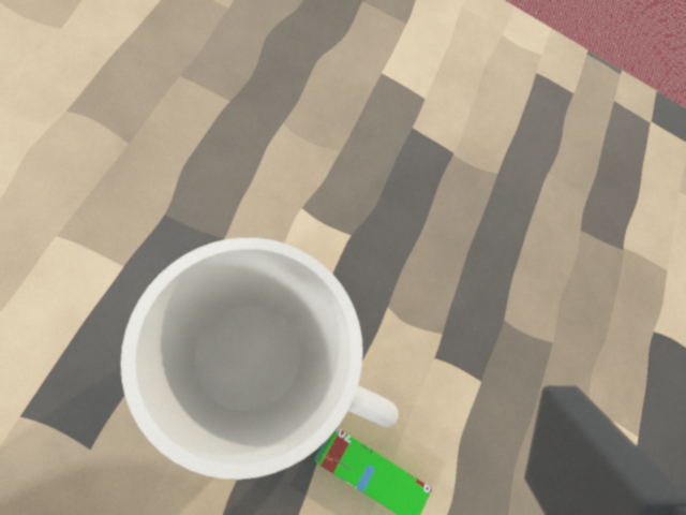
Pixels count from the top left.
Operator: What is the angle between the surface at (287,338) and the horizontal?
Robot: 0°
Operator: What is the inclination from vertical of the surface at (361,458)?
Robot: 90°
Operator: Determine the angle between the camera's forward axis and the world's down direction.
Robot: 19°
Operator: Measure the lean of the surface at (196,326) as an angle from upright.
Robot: 7°
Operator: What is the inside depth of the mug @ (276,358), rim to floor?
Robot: 10.1 centimeters
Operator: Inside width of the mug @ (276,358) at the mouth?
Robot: 7.0 centimeters
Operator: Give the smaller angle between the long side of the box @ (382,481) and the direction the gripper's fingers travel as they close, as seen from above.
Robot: 31°
